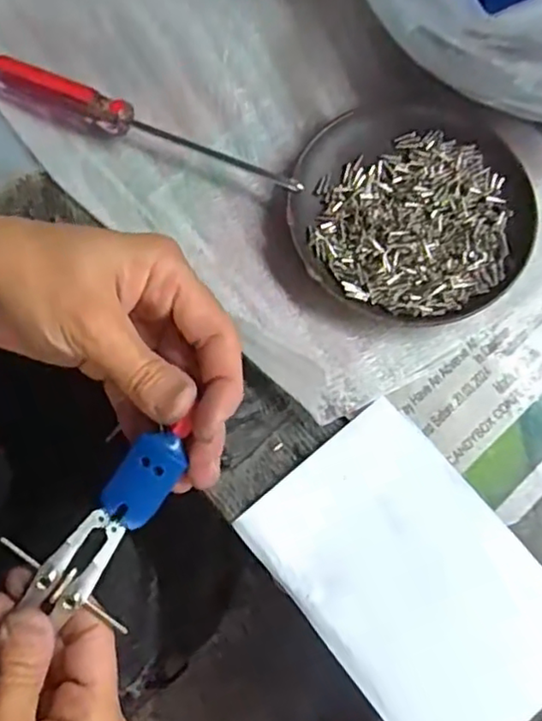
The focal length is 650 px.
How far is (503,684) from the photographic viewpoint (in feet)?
0.920

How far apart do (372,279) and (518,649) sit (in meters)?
0.175

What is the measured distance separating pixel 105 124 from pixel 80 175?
3.2 cm

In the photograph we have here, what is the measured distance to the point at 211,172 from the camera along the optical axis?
0.341 meters

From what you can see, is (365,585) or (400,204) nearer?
(365,585)

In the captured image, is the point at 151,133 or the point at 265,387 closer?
the point at 265,387

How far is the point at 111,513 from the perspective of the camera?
24.8cm

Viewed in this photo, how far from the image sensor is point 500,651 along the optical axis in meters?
0.284

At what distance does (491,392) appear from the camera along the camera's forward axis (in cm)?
31.7

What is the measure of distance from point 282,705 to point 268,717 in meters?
0.024

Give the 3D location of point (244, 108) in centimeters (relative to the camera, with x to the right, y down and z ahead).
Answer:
(-1.5, -13.5, 34.4)

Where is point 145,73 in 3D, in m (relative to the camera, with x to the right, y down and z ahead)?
(-0.066, -0.152, 0.336)

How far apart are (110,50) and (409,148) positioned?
16.7 centimetres

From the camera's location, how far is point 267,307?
324mm

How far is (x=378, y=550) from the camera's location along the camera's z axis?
297 mm

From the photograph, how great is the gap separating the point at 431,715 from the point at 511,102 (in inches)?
10.94

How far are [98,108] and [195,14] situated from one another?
7.5 centimetres

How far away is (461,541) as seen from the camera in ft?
0.977

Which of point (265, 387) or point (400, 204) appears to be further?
point (400, 204)

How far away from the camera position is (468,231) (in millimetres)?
325

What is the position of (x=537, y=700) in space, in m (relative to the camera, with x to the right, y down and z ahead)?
(0.111, 0.142, 0.280)
